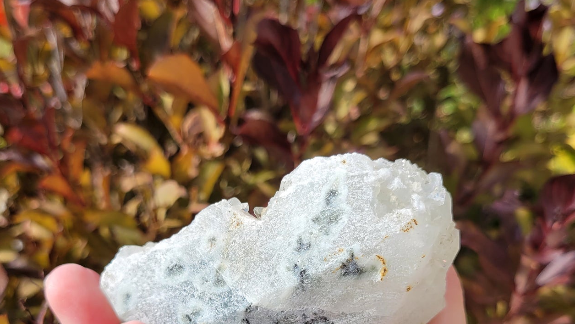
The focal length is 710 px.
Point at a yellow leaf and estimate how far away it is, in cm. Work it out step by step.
Location: (183, 79)
Endpoints: (156, 60), (217, 103)
Size in pixels = √((217 - 156)² + (103 - 60)²) = 75 px
Physical size ≈ 3.7 cm
Depth = focal length × physical size / size in pixels = 710 × 3.7 / 75 = 35.0 cm
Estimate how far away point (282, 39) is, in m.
0.37
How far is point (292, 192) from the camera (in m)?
0.32
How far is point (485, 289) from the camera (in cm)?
45.1
